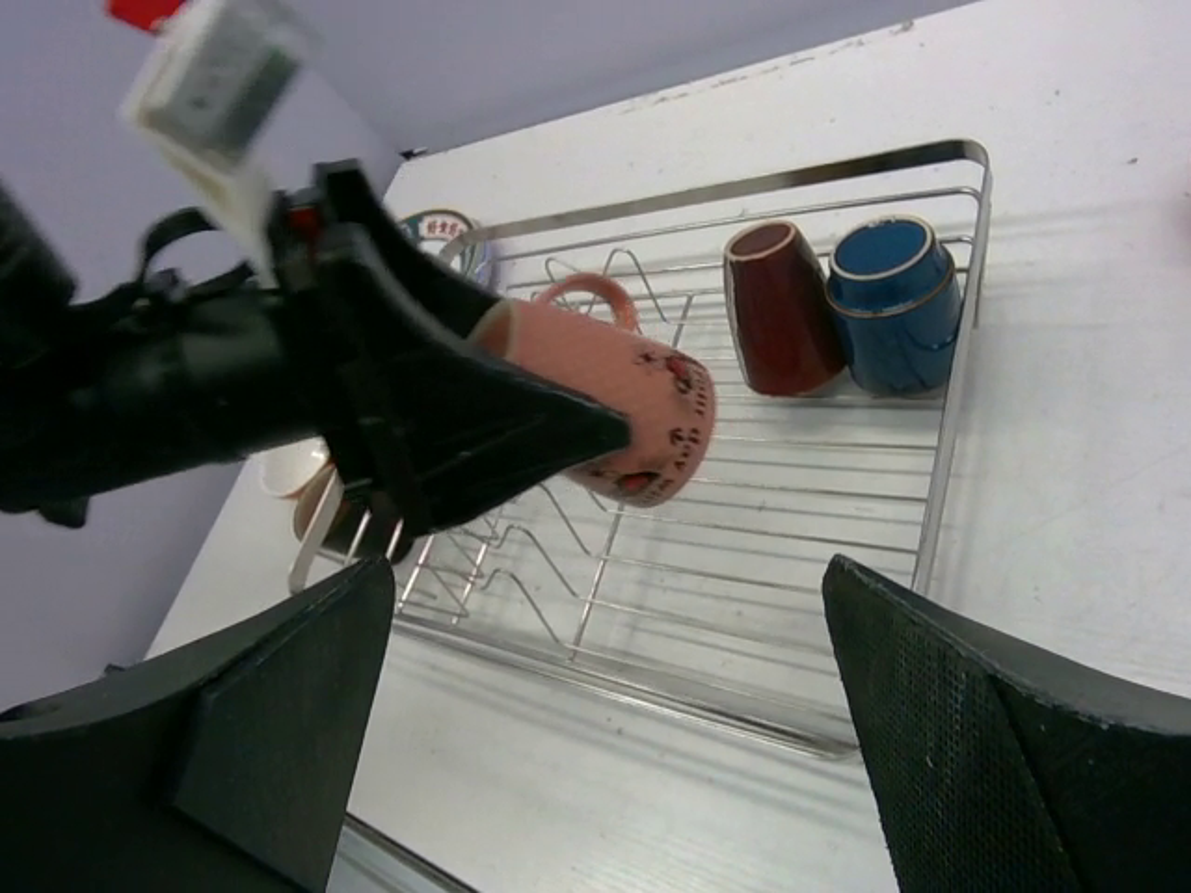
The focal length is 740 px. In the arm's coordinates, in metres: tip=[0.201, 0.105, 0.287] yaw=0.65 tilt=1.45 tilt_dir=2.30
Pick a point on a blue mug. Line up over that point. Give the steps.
Blue mug: at (896, 298)
Where the gripper would land: (919, 749)
Error right in the picture: about 0.051 m (measured in the arm's xy plane; from this camera angle, the point appears left of the landing spot)
Error up in the picture: about 0.189 m
Picture right, in the arm's axes = (cos(yaw), sin(yaw)) = (cos(0.65), sin(0.65)) = (0.796, 0.605)
Picture up, in the arm's axes = (-sin(yaw), cos(yaw)) = (-0.605, 0.796)
Move = error right * picture right + error up * picture up = 0.051 * (0.796, 0.605) + 0.189 * (-0.605, 0.796) = (-0.074, 0.181) m
Target = tip + move = (0.201, 0.105) + (-0.074, 0.181) = (0.127, 0.286) m
Length of the move = sqrt((-0.074)^2 + 0.181^2) = 0.196 m
Lined up to begin with (within 0.02 m)? 0.196 >= 0.02, so no
